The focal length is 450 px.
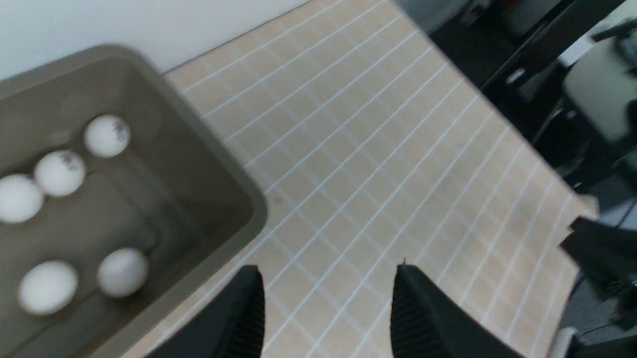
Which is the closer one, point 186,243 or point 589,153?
point 186,243

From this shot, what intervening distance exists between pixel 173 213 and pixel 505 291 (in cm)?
45.2

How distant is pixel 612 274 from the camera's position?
19.46 inches

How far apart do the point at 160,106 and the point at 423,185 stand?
0.378 m

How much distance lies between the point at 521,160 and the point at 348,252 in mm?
407

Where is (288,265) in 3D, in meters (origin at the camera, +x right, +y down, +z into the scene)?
(-0.035, 0.090, 0.503)

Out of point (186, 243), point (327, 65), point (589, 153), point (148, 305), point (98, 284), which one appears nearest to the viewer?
point (148, 305)

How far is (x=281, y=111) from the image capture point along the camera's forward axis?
1.966 ft

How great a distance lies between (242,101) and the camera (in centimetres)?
57.9

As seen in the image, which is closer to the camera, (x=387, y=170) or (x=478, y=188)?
(x=387, y=170)

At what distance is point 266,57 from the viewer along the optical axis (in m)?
0.631

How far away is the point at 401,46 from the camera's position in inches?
30.48

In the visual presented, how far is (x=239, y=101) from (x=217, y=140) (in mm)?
161

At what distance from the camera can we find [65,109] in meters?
0.408

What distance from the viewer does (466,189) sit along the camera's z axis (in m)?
0.683

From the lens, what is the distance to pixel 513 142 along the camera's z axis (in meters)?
0.791

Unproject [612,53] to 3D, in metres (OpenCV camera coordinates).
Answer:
(0.728, -0.328, 1.122)

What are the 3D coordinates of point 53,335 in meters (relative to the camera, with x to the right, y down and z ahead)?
(-0.226, 0.128, 0.382)

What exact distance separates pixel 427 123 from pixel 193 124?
1.344 feet

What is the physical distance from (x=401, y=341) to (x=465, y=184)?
0.615 meters

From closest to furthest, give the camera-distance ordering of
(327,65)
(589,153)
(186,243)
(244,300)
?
(244,300)
(186,243)
(327,65)
(589,153)

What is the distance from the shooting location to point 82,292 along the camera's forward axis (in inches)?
15.99

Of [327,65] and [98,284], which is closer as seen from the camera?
[98,284]
